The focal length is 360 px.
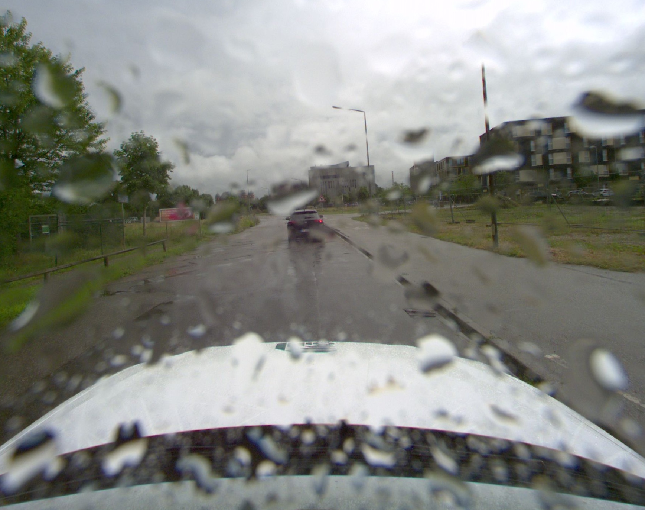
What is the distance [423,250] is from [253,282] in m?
5.72

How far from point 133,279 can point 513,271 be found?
896 cm

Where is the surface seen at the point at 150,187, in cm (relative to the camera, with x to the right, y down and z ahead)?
(-1071, -411, 2136)

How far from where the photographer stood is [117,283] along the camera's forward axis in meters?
9.10

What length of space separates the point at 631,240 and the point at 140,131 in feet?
79.3

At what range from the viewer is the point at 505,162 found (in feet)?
246

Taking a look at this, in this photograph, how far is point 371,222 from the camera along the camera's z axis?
28096 mm

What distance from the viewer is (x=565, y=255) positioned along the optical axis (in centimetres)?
839

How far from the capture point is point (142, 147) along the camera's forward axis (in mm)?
20962

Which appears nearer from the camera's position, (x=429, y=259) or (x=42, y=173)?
(x=429, y=259)

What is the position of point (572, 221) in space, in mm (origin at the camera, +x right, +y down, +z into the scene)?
(11533, -1626, 17447)

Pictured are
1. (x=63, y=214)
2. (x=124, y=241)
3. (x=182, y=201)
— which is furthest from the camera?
(x=182, y=201)

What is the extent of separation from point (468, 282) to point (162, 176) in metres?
21.4

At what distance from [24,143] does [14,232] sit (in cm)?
585

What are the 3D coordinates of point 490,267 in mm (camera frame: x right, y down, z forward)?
(3501, 221, 7915)

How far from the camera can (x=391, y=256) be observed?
10.4 m

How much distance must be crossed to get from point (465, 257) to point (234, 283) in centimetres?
576

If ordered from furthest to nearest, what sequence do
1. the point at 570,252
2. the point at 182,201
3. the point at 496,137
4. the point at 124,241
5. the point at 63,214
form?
the point at 496,137, the point at 182,201, the point at 63,214, the point at 124,241, the point at 570,252

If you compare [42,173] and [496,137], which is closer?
[42,173]

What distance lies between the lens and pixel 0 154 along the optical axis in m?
12.7

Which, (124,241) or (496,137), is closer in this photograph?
(124,241)

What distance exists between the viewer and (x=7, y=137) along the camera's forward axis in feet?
44.8

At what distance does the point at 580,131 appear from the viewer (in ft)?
235
